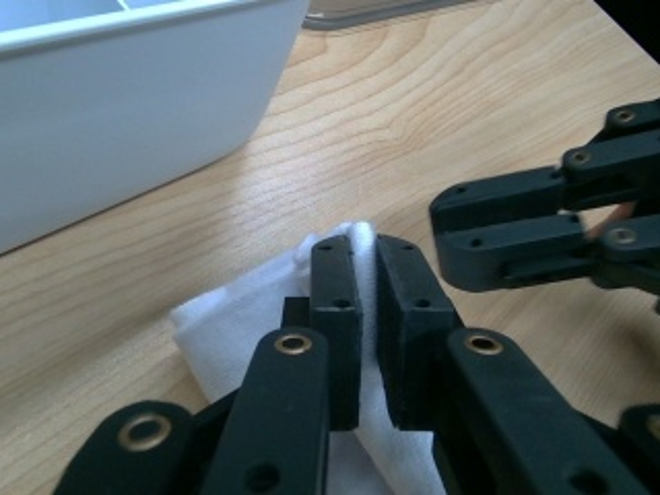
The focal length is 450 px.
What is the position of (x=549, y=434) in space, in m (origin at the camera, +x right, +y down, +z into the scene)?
(0.026, 0.023, 0.054)

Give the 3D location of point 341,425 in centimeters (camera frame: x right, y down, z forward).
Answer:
(0.2, 3.4, 8.5)

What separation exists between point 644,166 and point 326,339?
0.169 meters

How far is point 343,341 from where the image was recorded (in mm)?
82

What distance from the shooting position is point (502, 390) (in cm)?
6.2

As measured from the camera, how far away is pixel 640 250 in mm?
153

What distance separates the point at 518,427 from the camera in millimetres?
55

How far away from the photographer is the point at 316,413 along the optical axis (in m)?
0.059

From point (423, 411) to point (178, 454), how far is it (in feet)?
0.157

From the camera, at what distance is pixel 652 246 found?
152mm

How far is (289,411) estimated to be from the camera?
5.9cm

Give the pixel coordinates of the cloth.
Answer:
[242,318]

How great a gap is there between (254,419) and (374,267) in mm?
65

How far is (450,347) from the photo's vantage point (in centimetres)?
7.3
